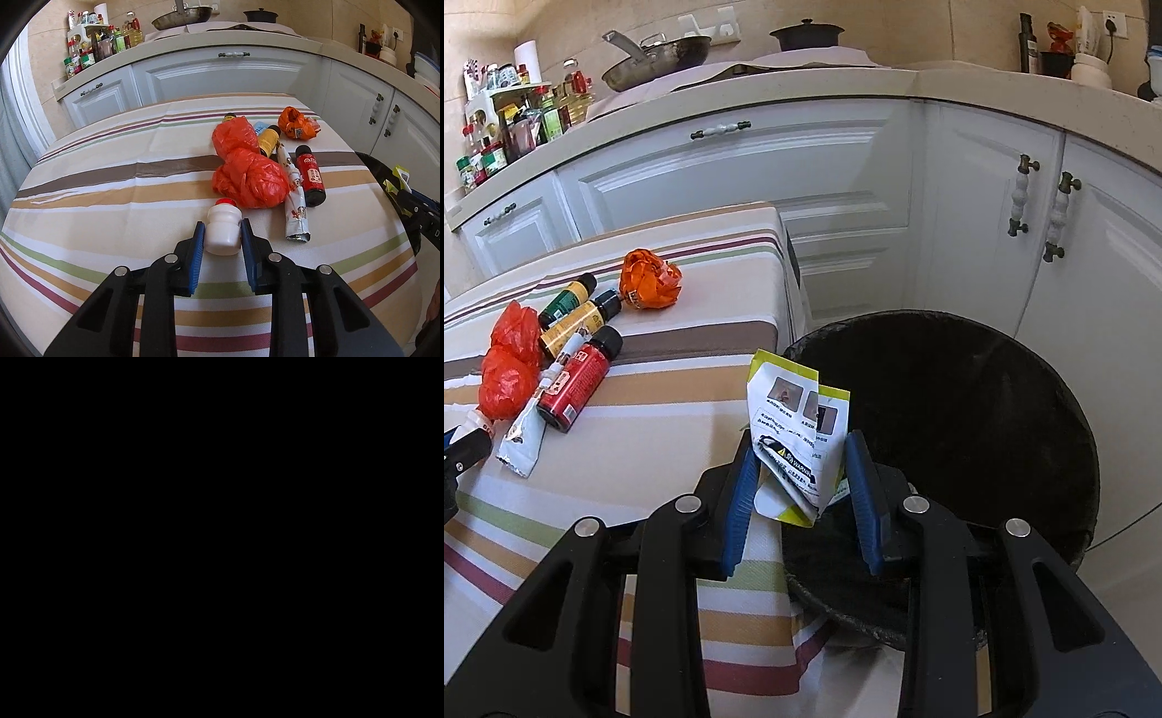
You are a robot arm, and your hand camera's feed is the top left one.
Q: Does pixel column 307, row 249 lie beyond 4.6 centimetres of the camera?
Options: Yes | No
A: Yes
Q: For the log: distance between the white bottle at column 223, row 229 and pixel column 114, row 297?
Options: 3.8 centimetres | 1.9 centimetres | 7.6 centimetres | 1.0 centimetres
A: 7.6 centimetres
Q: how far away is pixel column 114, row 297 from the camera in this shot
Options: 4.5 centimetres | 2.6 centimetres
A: 4.5 centimetres
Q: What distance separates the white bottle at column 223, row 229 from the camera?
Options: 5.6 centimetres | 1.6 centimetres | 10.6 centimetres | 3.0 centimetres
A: 10.6 centimetres
